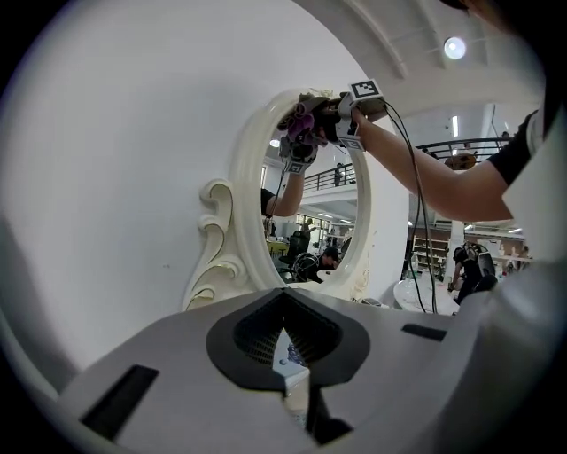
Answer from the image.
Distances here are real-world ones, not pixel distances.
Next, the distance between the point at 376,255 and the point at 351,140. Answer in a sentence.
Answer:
distance from the point at 376,255 to the point at 351,140 is roughly 54.3 cm
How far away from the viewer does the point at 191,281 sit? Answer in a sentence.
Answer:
The distance between the lens and the point at 191,281 is 18.1 cm.
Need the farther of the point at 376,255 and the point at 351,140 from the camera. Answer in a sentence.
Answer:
In terms of distance to the camera, between the point at 376,255 and the point at 351,140 the larger belongs to the point at 376,255.
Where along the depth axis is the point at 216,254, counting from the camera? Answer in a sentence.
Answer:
Measured from the camera, the point at 216,254 is 20.0 cm away.
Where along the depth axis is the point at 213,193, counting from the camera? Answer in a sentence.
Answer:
The depth of the point at 213,193 is 18.9 cm.
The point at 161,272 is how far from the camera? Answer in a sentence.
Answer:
The camera is separated from the point at 161,272 by 15.7 cm.
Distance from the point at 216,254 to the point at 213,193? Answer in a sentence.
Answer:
The distance from the point at 213,193 to the point at 216,254 is 9.5 cm.
